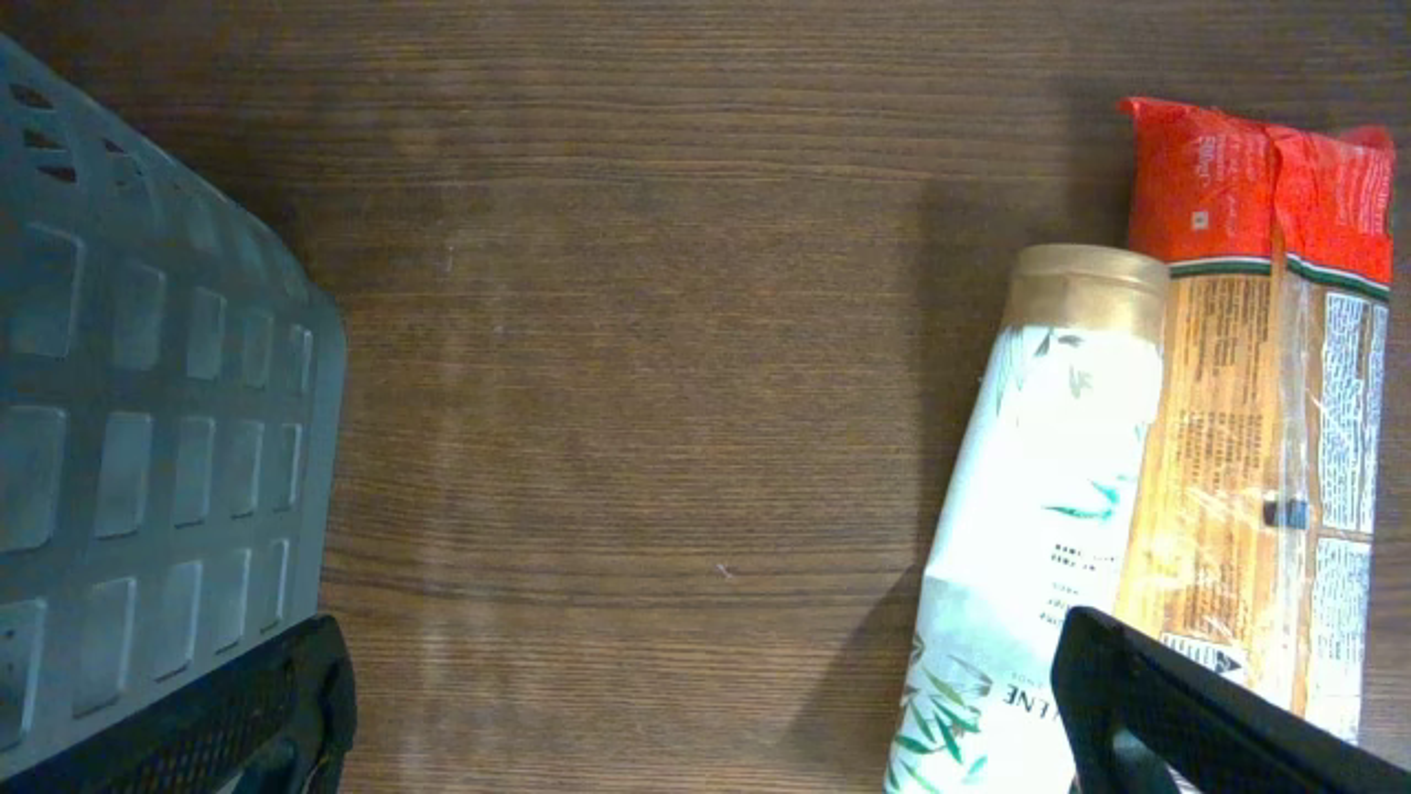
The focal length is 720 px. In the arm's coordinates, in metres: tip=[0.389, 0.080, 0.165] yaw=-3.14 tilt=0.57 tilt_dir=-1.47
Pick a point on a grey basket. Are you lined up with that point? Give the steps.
Grey basket: pixel (173, 353)
Going straight down, the gripper lands at: (734, 540)
Error right in the image: about -0.131 m
Error up in the image: about 0.051 m
Image right, in the arm's axes = (cos(yaw), sin(yaw)) = (cos(-3.14), sin(-3.14)) = (-1.000, -0.002)
Image up, in the arm's axes = (-sin(yaw), cos(yaw)) = (0.002, -1.000)
Move = error right * image right + error up * image up = -0.131 * (-1.000, -0.002) + 0.051 * (0.002, -1.000) = (0.131, -0.051) m
New position = tip + move = (0.389, 0.080) + (0.131, -0.051) = (0.520, 0.029) m
Length of the move = sqrt(0.131^2 + (-0.051)^2) = 0.141 m
Lined up (within 0.02 m)? 0.141 >= 0.02, so no
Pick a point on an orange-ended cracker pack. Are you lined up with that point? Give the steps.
Orange-ended cracker pack: pixel (1262, 197)
Going straight down, the gripper lands at: (734, 540)
Error right in the image: about 0.171 m
Error up in the image: about 0.115 m
Image right, in the arm's axes = (cos(yaw), sin(yaw)) = (cos(-3.14), sin(-3.14)) = (-1.000, -0.002)
Image up, in the arm's axes = (-sin(yaw), cos(yaw)) = (0.002, -1.000)
Move = error right * image right + error up * image up = 0.171 * (-1.000, -0.002) + 0.115 * (0.002, -1.000) = (-0.171, -0.115) m
New position = tip + move = (0.389, 0.080) + (-0.171, -0.115) = (0.218, -0.035) m
Length of the move = sqrt((-0.171)^2 + (-0.115)^2) = 0.206 m
Lined up (within 0.02 m)? 0.206 >= 0.02, so no
